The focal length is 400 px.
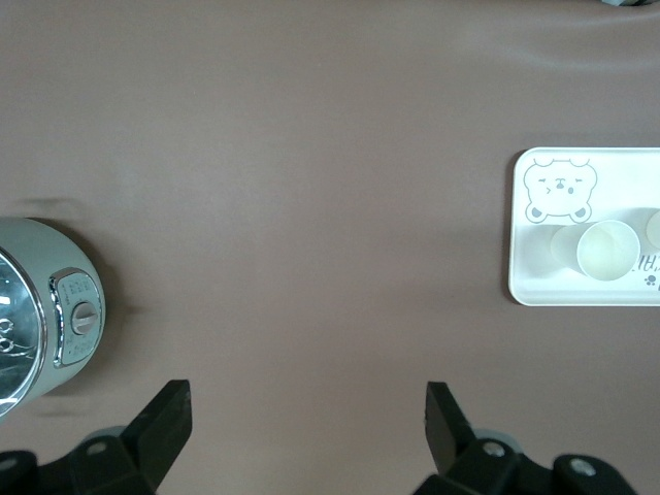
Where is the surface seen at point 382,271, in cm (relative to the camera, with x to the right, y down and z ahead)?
(7.0, 2.8, 57.2)

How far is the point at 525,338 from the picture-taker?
579mm

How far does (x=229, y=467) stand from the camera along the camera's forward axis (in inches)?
23.72

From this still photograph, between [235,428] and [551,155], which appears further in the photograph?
[235,428]

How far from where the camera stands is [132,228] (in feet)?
1.87

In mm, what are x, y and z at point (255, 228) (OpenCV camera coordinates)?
(-111, -33, 568)

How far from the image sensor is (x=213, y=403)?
0.59 m

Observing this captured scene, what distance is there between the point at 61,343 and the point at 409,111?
1.749 ft

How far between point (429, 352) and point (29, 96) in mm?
671

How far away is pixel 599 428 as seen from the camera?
1.938ft

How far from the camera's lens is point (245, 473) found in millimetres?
603

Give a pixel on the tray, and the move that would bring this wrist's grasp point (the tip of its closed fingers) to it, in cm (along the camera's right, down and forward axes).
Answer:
[531,284], offset (29.4, -1.6, 40.5)

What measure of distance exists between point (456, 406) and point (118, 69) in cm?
61.7

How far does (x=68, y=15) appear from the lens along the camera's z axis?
542mm

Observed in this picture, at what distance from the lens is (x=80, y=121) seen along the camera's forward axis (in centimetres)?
55.5

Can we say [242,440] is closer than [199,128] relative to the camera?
No

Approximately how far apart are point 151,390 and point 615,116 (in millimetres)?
772
